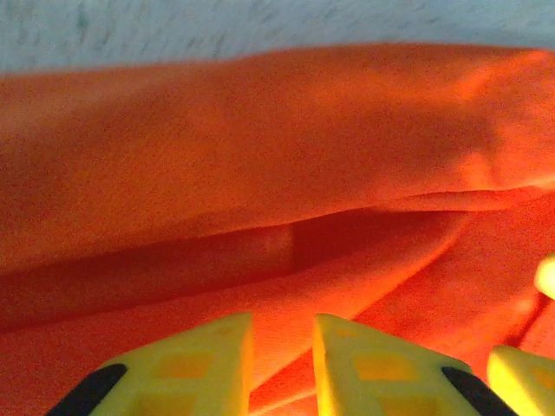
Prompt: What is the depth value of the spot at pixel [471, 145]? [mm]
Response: Roughly 185mm.

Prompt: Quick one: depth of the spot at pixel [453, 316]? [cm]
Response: Roughly 19.1cm.

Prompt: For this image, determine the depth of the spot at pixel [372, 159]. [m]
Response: Roughly 0.161m.

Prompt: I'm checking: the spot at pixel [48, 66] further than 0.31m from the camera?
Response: No.

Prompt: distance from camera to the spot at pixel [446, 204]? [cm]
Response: Roughly 18.5cm.

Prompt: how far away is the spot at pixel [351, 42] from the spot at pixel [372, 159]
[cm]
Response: Roughly 6.4cm.

